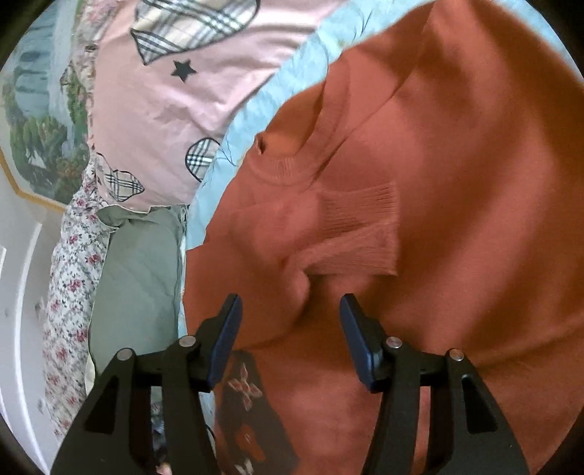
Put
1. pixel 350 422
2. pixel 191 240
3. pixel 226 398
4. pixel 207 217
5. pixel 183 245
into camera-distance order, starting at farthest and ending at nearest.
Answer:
1. pixel 183 245
2. pixel 191 240
3. pixel 207 217
4. pixel 226 398
5. pixel 350 422

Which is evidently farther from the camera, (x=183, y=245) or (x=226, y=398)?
(x=183, y=245)

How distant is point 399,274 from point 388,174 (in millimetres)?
62

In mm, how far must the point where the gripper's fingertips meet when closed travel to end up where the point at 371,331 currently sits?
57

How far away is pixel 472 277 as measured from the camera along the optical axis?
0.260ft

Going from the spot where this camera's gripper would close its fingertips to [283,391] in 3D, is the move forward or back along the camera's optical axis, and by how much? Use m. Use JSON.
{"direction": "forward", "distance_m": 0.031}

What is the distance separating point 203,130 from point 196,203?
0.550 ft

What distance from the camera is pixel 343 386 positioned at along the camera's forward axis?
0.121m

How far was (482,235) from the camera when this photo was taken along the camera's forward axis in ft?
0.256

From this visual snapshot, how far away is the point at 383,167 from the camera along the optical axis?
0.430ft

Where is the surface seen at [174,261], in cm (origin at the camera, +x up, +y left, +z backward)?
(-5.2, 30.7, -53.8)

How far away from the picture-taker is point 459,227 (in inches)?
3.56

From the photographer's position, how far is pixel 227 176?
0.357 metres

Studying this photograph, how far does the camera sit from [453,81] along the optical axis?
0.081m

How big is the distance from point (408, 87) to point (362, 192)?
86mm

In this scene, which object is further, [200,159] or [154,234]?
[154,234]

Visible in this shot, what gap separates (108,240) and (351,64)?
2.546 feet

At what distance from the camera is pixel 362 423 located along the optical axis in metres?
0.101

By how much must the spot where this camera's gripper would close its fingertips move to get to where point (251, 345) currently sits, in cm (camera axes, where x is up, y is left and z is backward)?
(-6.4, 3.9, -7.3)

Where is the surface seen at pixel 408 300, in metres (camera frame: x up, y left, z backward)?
(-0.031, -0.063, -0.105)

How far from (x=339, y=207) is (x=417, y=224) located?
0.196 feet

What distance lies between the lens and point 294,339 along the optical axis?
16.6 cm

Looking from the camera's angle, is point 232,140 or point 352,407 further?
point 232,140

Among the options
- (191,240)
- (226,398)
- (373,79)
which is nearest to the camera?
(373,79)

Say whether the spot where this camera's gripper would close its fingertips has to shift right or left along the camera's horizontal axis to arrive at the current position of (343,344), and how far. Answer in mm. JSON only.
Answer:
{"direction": "right", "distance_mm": 33}

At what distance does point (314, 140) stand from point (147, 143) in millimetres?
395

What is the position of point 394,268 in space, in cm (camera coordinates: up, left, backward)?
(-1.5, -5.9, -11.9)
